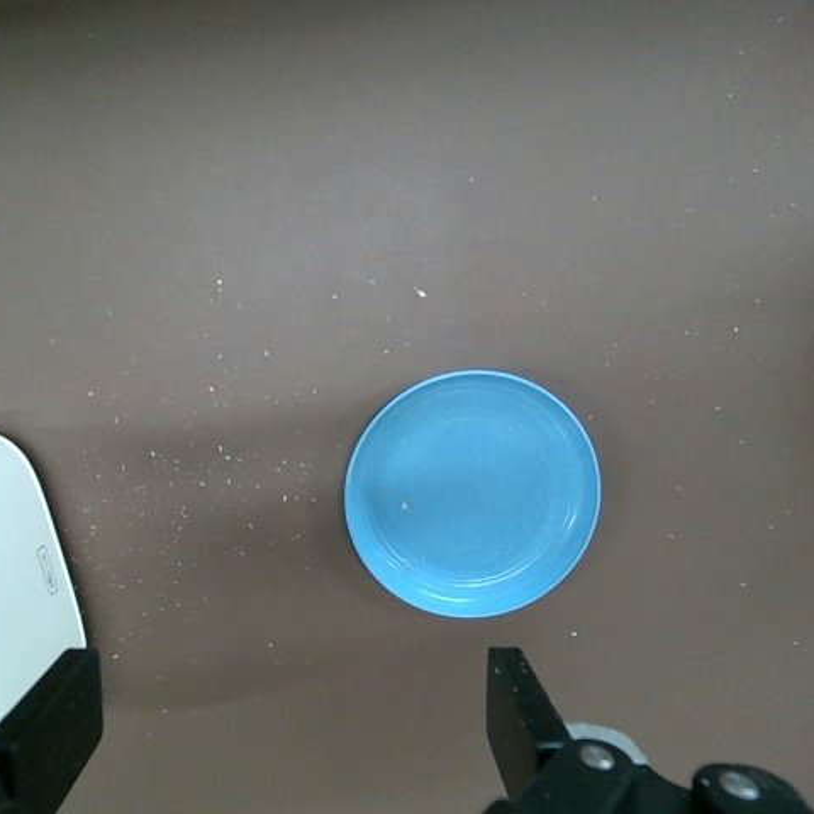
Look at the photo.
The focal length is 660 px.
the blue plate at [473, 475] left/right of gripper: right
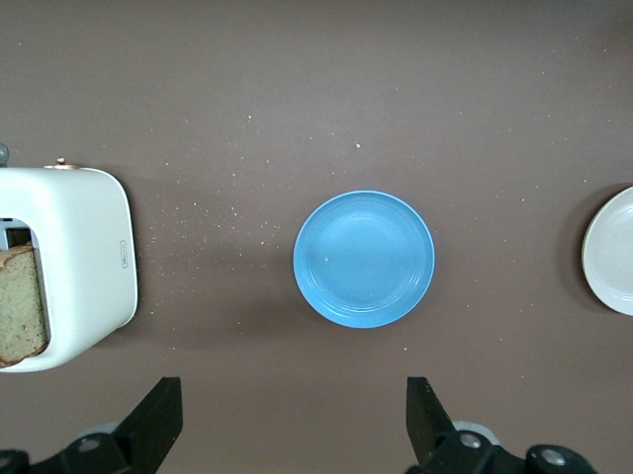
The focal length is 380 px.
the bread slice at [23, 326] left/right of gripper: left
